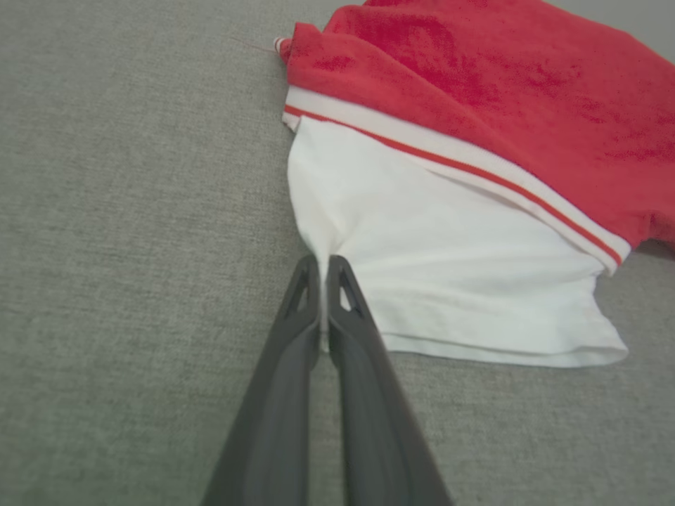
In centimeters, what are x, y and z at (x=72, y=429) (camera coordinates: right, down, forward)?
(-7.0, 4.7, 8.8)

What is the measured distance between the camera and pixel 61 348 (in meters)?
0.10

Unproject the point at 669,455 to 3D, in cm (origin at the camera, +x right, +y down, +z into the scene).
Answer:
(12.0, 7.4, 12.1)

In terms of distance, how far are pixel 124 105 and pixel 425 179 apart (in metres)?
0.14

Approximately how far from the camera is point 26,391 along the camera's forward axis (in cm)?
9.0

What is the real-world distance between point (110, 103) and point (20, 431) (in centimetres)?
13.2

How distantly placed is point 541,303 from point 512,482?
0.214 ft

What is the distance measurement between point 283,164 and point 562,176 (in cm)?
13.8

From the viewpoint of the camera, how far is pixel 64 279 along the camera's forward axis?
0.11 metres

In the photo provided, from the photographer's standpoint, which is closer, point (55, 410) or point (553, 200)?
point (55, 410)

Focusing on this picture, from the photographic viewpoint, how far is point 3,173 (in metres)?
0.12

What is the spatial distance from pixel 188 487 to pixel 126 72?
0.18 m

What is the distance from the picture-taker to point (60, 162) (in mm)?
127

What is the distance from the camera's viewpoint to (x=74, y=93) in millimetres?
148

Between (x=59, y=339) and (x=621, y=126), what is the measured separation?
0.28 meters

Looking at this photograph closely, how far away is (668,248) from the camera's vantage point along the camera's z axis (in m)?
0.18

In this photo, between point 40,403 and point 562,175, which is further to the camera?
point 562,175

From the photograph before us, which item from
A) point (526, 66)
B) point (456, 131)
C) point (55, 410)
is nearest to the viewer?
point (55, 410)

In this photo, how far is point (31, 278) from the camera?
0.340ft

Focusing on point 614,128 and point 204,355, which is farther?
point 614,128

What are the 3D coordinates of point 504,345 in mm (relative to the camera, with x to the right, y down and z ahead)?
(61, 34, 127)

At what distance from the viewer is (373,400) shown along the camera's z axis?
6.3 cm

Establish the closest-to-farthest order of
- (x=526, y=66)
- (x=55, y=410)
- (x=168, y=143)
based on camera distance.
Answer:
(x=55, y=410) < (x=168, y=143) < (x=526, y=66)
